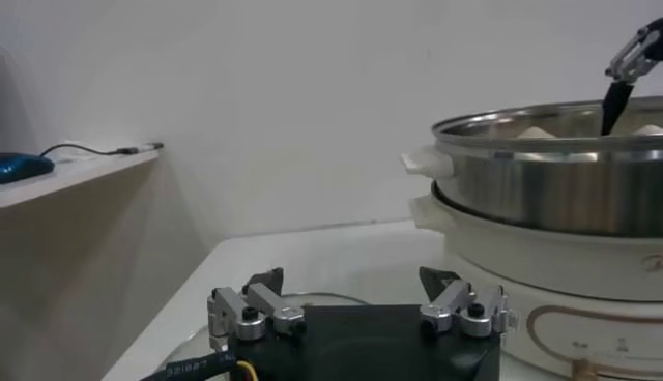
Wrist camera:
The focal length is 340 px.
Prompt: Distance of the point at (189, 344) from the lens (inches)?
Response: 16.4 inches

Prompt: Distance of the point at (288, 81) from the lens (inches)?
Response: 25.7 inches

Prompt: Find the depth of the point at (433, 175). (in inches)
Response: 13.5 inches

